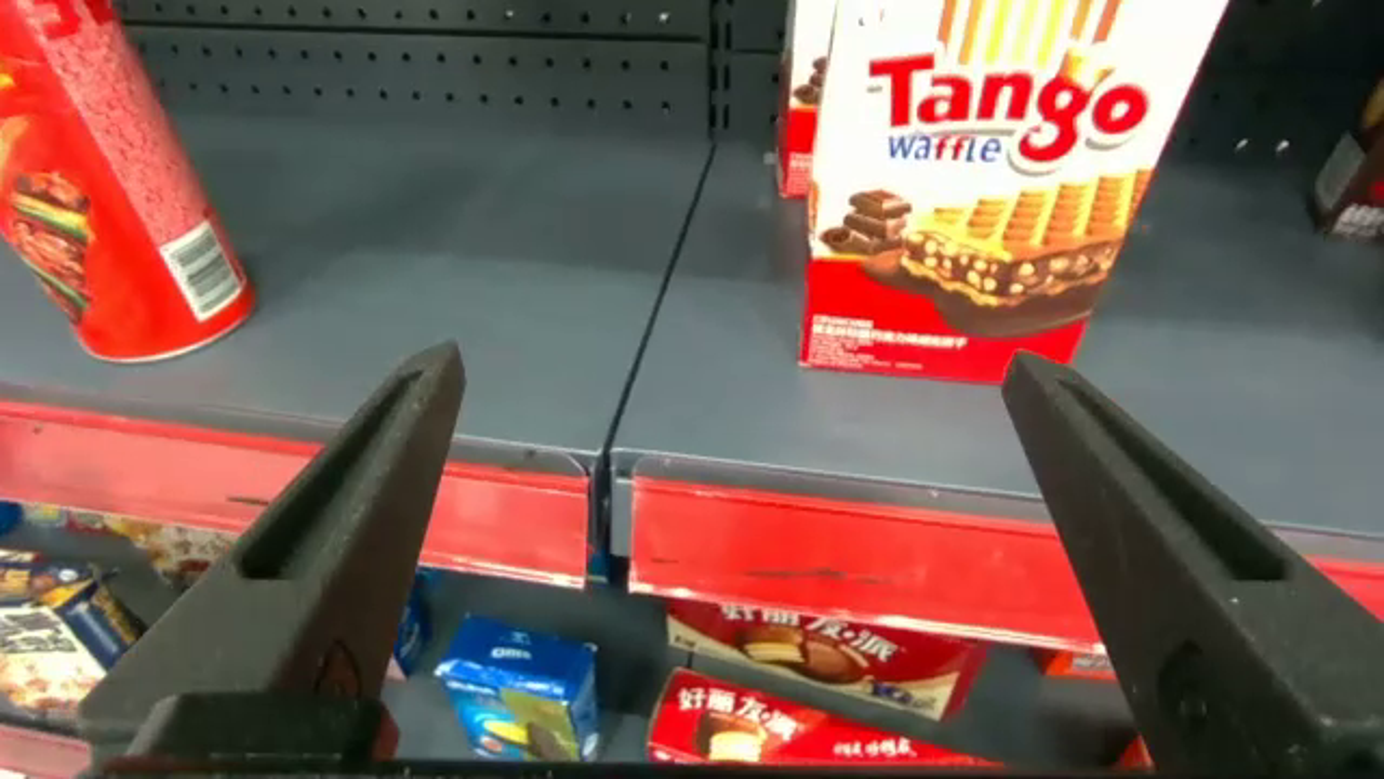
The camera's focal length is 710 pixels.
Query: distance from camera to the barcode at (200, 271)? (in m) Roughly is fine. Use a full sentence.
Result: In this image, the depth of the barcode at (200, 271) is roughly 0.29 m.
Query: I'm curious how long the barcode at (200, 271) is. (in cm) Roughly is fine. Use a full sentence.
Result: The estimate for the length of the barcode at (200, 271) is 3 cm.
